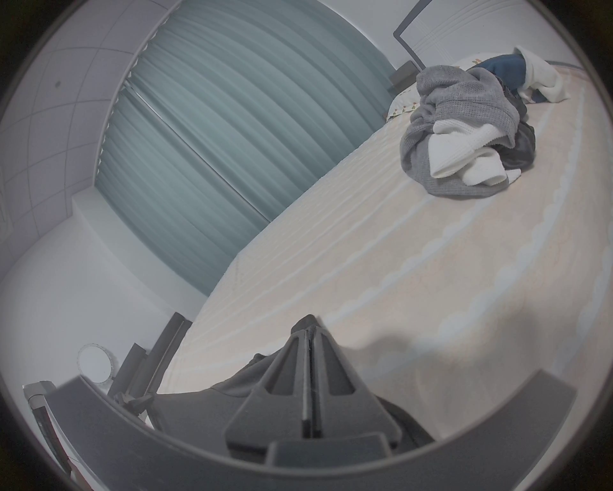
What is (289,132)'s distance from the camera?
116.1 cm

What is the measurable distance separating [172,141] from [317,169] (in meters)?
1.438

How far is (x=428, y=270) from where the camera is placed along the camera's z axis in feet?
0.458

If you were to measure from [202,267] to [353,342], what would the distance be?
2.223 m

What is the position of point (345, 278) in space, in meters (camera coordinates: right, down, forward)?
(0.055, 0.046, 0.226)

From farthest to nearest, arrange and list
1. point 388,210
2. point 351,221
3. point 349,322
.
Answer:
1. point 351,221
2. point 388,210
3. point 349,322

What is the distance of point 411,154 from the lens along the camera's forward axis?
0.233 metres

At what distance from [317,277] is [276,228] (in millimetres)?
682

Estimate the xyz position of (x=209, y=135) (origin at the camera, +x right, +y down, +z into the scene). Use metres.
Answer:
(-0.852, -0.964, 1.163)

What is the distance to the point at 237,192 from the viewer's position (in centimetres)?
141.4

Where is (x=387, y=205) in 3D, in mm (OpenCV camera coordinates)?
(142, -70, 269)

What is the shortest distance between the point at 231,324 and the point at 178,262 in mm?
2067

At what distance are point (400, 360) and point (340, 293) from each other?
114 millimetres

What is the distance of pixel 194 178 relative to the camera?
53.35 inches

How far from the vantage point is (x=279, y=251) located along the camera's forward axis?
0.553 meters

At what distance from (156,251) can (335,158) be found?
2.450m

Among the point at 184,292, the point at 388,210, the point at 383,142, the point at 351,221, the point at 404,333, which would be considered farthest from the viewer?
the point at 184,292

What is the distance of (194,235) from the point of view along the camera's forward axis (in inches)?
65.38

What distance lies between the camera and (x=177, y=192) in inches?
55.68

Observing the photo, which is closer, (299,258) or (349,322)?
(349,322)

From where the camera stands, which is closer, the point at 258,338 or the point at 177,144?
the point at 258,338

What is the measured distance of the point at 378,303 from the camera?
16.0 cm

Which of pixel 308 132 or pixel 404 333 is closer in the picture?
pixel 404 333
